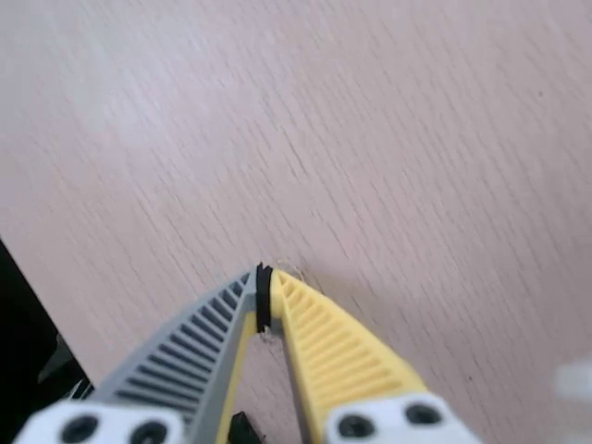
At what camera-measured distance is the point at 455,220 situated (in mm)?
130

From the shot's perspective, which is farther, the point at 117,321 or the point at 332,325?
the point at 117,321

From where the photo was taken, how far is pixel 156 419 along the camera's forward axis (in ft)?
0.227

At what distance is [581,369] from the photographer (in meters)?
0.135

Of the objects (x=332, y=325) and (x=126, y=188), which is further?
(x=126, y=188)

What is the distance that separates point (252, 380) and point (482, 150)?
10.5 centimetres

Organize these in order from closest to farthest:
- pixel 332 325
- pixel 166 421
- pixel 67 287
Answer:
pixel 166 421 < pixel 332 325 < pixel 67 287

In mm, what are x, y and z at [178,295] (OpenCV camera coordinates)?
(-37, 27, 144)

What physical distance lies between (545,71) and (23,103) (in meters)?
0.160

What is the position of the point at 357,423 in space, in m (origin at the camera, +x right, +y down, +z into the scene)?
(0.013, 0.036, 0.075)

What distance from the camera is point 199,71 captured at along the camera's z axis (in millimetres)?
130

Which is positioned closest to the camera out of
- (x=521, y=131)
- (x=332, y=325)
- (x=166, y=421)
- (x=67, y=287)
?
(x=166, y=421)

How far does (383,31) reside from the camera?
0.123m

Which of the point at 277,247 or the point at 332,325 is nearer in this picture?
the point at 332,325

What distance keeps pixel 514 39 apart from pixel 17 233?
0.169 m

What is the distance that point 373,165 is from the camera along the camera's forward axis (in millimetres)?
130

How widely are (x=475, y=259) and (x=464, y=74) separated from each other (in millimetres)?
56

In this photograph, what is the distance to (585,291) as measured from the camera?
130 millimetres

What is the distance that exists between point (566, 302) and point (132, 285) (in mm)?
141

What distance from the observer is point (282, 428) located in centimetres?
14.8

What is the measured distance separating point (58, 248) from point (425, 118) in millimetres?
128

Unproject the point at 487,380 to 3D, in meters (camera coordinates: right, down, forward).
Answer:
(0.066, 0.053, 0.138)

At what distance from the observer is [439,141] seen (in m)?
0.127
